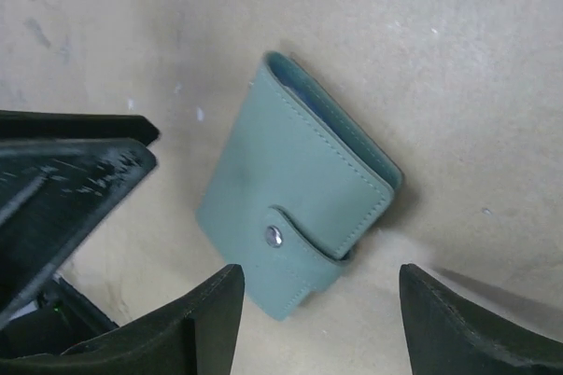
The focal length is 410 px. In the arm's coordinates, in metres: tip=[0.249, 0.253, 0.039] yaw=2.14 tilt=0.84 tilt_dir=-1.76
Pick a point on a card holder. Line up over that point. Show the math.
Card holder: at (307, 181)
Where the gripper would land: (351, 255)
Error right in the image ≈ -0.016 m
Error up in the image ≈ 0.029 m
Image right, in the arm's axes = (cos(yaw), sin(yaw)) = (cos(2.14), sin(2.14)) = (-0.539, 0.842)
Image up, in the arm's axes = (-sin(yaw), cos(yaw)) = (-0.842, -0.539)
Move = error right * image right + error up * image up = -0.016 * (-0.539, 0.842) + 0.029 * (-0.842, -0.539) = (-0.016, -0.029) m
Target = tip + move = (0.249, 0.253) + (-0.016, -0.029) = (0.233, 0.224) m
Length of the move = sqrt((-0.016)^2 + (-0.029)^2) = 0.033 m
Already lined up (within 0.02 m)? 0.033 >= 0.02, so no
